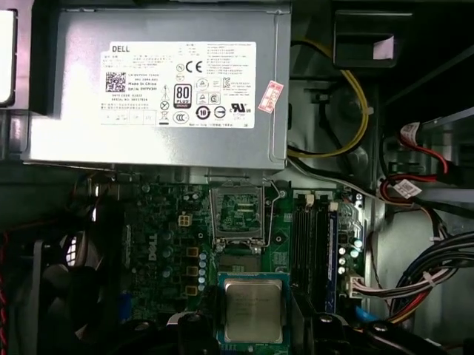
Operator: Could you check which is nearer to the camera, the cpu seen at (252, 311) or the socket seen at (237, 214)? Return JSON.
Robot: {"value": "cpu"}
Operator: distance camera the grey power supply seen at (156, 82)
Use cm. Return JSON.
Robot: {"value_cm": 14.3}
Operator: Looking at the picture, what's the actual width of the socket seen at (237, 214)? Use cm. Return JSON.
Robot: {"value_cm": 4.9}
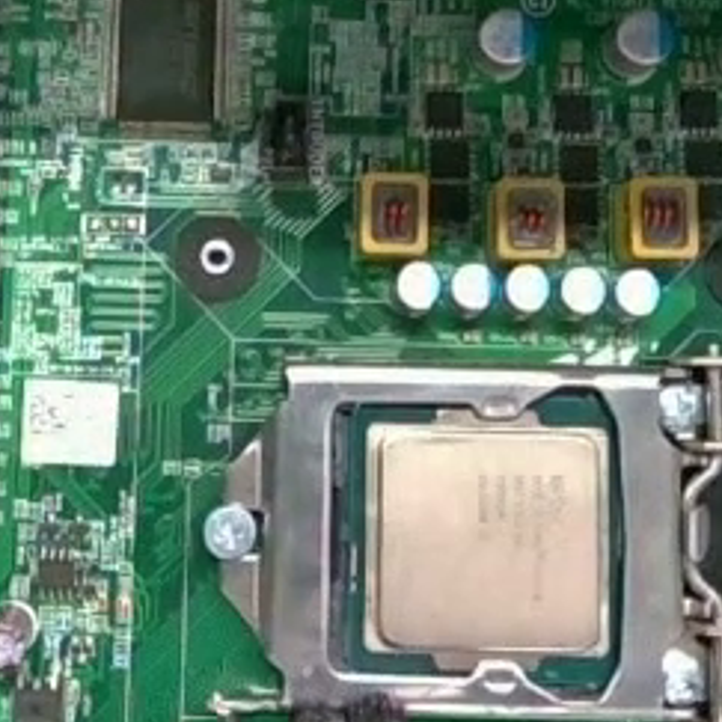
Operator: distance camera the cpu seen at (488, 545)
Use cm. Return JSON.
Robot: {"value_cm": 15.6}
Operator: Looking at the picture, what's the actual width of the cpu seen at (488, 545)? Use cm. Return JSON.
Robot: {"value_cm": 3.1}
